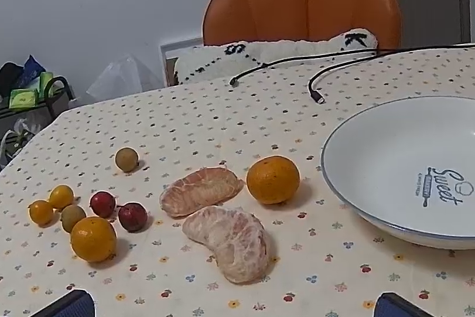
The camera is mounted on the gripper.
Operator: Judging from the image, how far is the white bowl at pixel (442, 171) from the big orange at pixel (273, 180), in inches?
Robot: About 5.8 in
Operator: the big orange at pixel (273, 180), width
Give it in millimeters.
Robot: About 44 mm
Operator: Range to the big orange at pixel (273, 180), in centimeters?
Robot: About 35.2 cm
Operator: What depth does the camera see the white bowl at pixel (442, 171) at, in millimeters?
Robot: About 346 mm
